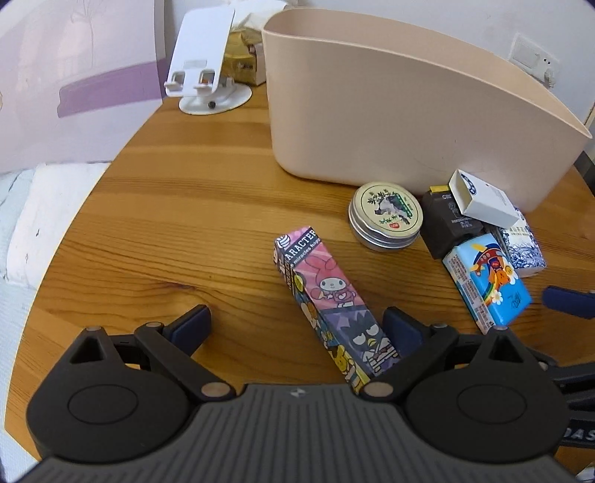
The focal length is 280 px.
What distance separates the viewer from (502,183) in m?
0.177

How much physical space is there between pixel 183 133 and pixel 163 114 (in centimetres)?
7.0

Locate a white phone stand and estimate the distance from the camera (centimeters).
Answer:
[203,66], 24.3 centimeters

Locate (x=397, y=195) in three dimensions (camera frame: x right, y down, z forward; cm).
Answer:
(7.1, -3.5, 19.2)

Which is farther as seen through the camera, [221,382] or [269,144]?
[269,144]

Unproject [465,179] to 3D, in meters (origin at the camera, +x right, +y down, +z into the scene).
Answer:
(0.117, -0.046, 0.167)

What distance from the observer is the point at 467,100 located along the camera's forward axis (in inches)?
4.93

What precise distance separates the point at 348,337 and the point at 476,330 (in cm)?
10.1

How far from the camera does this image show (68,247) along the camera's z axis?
0.578 feet

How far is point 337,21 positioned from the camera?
9.44 inches

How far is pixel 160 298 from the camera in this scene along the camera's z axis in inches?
6.29

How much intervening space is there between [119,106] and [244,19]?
15.87 inches

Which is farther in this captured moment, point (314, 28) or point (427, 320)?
point (314, 28)

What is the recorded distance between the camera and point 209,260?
0.584 feet

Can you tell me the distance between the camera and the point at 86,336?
0.074 metres

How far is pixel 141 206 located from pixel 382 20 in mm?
323

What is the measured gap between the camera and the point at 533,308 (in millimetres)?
162

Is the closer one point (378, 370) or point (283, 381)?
point (378, 370)

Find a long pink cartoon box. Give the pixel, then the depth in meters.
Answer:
[331,300], 0.140 meters
